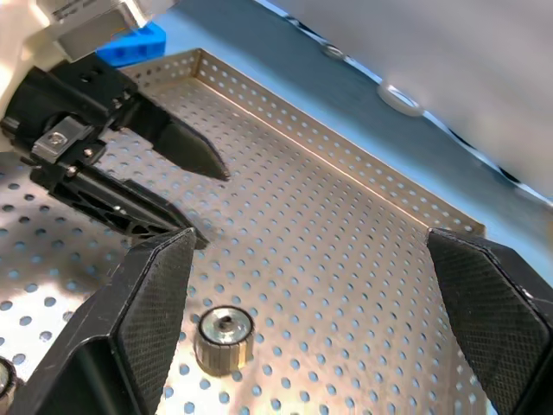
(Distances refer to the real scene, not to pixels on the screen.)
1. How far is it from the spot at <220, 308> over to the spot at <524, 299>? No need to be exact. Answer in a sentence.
The distance separating the spot at <220, 308> and the spot at <524, 299> is roughly 7 in.
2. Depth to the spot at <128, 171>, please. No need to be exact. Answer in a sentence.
The camera sees the spot at <128, 171> at a depth of 12 in.
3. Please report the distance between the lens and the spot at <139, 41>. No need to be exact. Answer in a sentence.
The estimated depth of the spot at <139, 41> from the camera is 13 in.
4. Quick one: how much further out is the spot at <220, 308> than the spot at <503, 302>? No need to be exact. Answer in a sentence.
The distance from the camera to the spot at <220, 308> exceeds that to the spot at <503, 302> by 6 in.
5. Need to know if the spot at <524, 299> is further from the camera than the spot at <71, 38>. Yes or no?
No
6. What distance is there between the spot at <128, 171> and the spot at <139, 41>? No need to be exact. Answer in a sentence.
The vector from the spot at <128, 171> to the spot at <139, 41> has a length of 5 in.
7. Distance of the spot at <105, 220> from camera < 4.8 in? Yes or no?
No
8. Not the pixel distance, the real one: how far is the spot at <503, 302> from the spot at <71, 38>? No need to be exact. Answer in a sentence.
The real-world distance between the spot at <503, 302> and the spot at <71, 38> is approximately 6 in.
